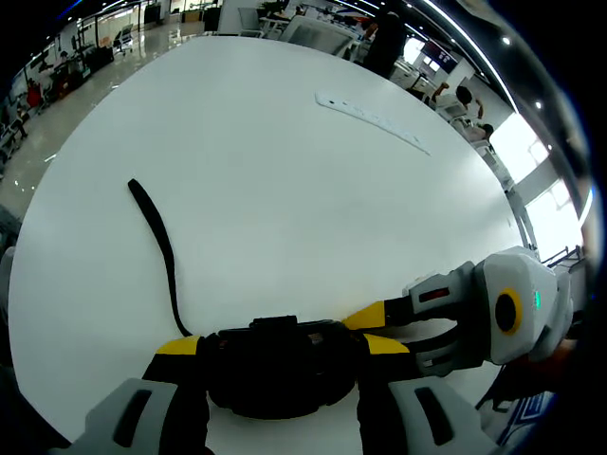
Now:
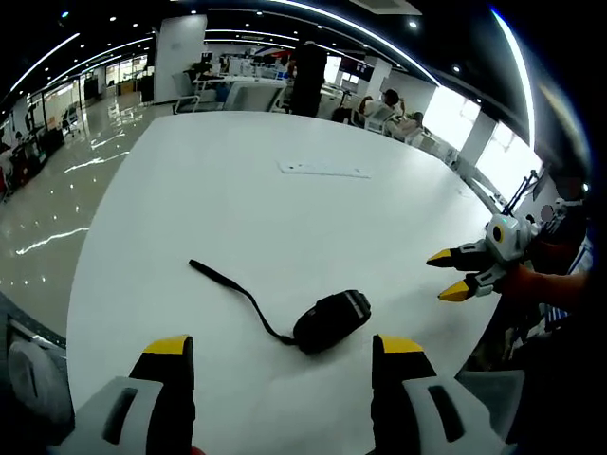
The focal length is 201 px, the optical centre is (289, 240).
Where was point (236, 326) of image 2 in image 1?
[143, 294]
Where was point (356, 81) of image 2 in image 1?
[435, 68]
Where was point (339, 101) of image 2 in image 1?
[412, 81]
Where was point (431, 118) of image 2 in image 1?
[499, 139]
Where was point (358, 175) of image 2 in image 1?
[414, 146]
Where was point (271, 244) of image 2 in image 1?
[249, 185]
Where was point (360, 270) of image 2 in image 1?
[375, 274]
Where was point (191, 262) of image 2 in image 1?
[130, 182]
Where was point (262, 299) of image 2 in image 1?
[193, 266]
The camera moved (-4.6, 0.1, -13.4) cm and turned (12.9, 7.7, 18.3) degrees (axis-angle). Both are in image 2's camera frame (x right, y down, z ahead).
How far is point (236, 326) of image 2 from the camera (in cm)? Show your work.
Same point in image 1: (143, 294)
Lens distortion: too large to triangulate
Depth ≈ 23.2 cm
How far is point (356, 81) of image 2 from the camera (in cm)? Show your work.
Same point in image 1: (435, 68)
Lens distortion: too large to triangulate
Depth ≈ 306.2 cm
